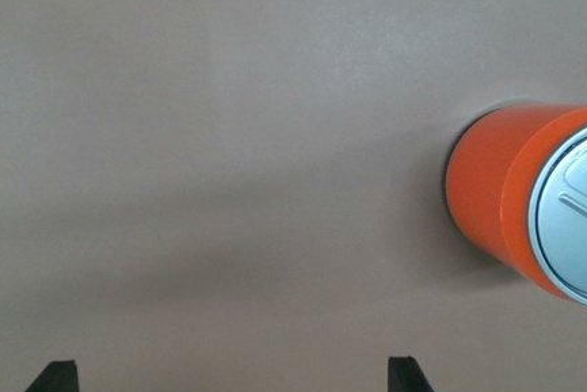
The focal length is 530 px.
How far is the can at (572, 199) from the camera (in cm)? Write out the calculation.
True size ≈ 16.4 cm
Edges: (572, 106), (572, 299)
Apparent size = 299 - 106 = 193 px
Distance from the camera = focal length * true size / apparent size = 530 * 16.4 / 193 = 45.0 cm
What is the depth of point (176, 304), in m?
0.662
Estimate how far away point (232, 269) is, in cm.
65.3
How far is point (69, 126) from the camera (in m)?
0.637
